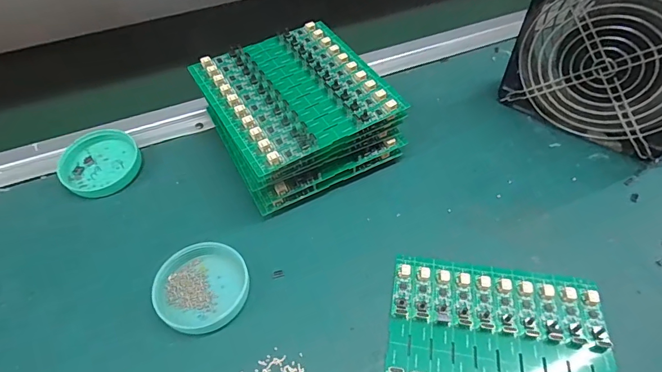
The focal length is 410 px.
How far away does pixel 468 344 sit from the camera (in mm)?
268

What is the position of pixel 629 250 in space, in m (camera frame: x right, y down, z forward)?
(0.231, 0.050, 0.314)

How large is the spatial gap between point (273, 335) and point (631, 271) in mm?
268

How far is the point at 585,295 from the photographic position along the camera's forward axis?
0.28 meters

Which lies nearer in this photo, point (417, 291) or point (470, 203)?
point (417, 291)

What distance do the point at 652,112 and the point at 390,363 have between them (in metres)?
0.29

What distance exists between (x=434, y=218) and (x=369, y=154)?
3.05 inches

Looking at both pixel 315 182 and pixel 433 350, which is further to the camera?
pixel 315 182

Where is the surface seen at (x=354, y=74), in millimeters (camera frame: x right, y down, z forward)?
(20, -95, 346)

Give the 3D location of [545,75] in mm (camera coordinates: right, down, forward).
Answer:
(196, -101, 370)

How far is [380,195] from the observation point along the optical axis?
0.35 metres

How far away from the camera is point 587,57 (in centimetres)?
33.8

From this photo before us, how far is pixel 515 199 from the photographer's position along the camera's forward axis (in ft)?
1.13

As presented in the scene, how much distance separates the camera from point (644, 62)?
0.32 m

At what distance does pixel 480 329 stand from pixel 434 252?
6.7 cm

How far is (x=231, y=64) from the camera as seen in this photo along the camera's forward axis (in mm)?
357

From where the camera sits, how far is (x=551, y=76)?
1.204ft

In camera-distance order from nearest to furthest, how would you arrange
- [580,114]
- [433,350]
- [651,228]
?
[433,350] → [651,228] → [580,114]

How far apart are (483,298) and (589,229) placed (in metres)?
0.12

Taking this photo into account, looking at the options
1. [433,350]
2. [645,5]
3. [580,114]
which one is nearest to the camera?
[433,350]

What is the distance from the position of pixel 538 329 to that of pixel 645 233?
0.14 m

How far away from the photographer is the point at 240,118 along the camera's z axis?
315mm

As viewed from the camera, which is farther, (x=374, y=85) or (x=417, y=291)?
(x=374, y=85)
